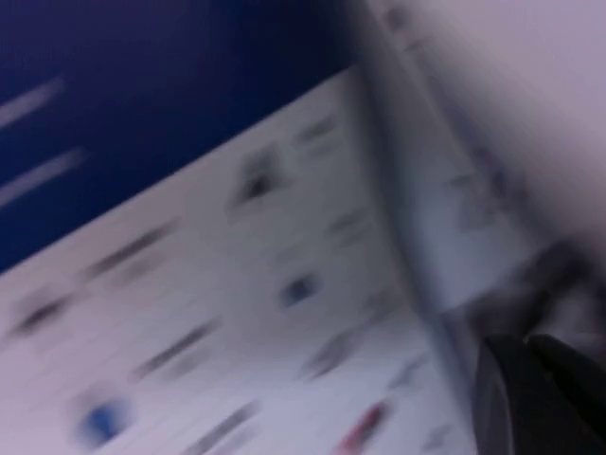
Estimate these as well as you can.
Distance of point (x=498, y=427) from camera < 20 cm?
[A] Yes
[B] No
A
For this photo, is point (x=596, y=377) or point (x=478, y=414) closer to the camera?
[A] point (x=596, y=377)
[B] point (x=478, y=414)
A
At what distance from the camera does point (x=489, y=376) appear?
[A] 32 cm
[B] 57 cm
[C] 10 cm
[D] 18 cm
C
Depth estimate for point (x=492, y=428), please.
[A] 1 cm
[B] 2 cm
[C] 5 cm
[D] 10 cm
D
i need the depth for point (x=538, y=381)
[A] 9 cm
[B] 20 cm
A
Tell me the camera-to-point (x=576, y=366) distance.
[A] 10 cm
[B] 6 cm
A
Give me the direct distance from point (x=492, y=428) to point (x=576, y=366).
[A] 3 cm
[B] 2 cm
B
